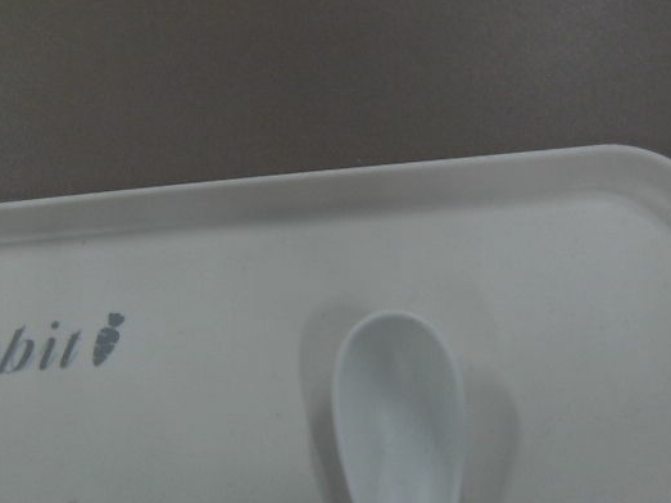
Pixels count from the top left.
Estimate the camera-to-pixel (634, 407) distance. 6.7 inches
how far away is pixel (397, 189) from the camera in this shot 7.8 inches
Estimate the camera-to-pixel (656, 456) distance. 6.5 inches
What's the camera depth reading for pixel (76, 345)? 7.4 inches
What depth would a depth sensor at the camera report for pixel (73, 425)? 7.1 inches
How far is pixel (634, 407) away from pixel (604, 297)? 1.3 inches
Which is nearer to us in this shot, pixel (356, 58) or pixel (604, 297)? Pixel (604, 297)
